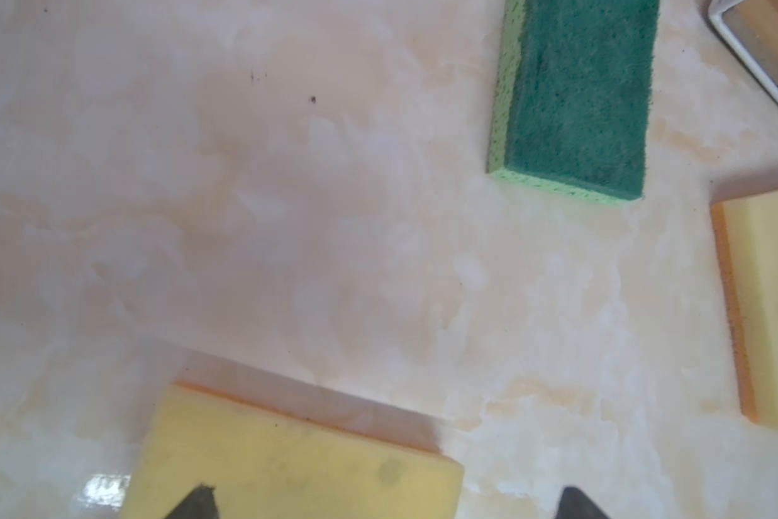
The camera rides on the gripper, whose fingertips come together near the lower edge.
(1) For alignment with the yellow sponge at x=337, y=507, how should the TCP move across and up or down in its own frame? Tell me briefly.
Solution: Move 1.5 centimetres left and 5.3 centimetres down.
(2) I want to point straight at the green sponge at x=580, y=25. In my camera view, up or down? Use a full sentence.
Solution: In the gripper's camera frame, the direction toward the green sponge at x=580, y=25 is up.
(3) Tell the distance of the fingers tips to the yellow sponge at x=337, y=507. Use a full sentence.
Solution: From the end effector fingertips to the yellow sponge at x=337, y=507 it is 6.8 centimetres.
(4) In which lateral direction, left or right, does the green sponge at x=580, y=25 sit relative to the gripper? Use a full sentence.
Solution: To line up with the green sponge at x=580, y=25, the gripper must shift right.
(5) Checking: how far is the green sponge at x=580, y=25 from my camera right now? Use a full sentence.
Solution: The scene depth at the green sponge at x=580, y=25 is 18.6 centimetres.
